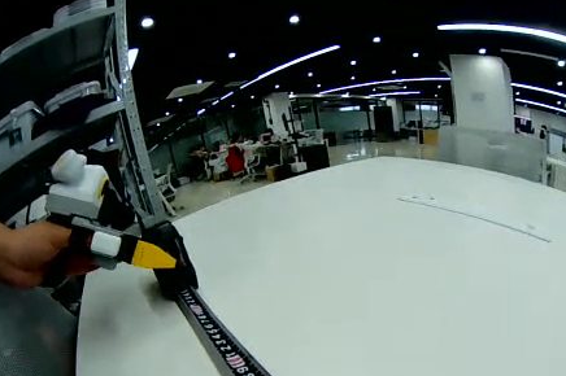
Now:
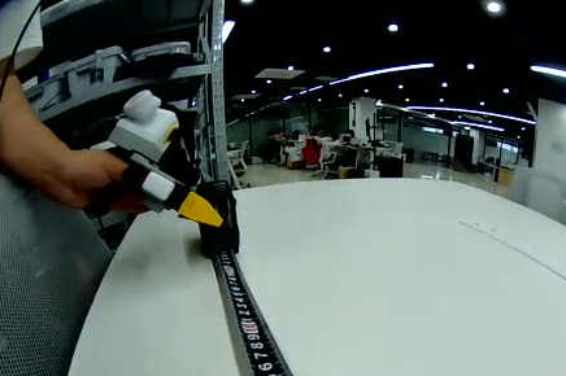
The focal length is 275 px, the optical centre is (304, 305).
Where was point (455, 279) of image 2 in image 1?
[408, 258]
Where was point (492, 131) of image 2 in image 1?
[409, 96]
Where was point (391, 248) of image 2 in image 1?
[340, 243]
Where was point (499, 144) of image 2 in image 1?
[417, 106]
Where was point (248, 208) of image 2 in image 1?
[193, 237]
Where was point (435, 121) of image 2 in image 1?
[350, 99]
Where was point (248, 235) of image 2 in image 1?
[201, 265]
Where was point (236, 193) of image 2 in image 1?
[178, 225]
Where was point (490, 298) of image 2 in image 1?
[445, 268]
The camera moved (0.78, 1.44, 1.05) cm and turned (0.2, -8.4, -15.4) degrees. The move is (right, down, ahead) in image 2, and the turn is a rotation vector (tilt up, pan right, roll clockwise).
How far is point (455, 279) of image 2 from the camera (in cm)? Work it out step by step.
In image 1: (408, 258)
Lens distortion: too large to triangulate
Depth ≈ 26.2 cm
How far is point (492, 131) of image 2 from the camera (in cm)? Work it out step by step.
In image 1: (409, 96)
Lens distortion: too large to triangulate
Depth ≈ 417.6 cm
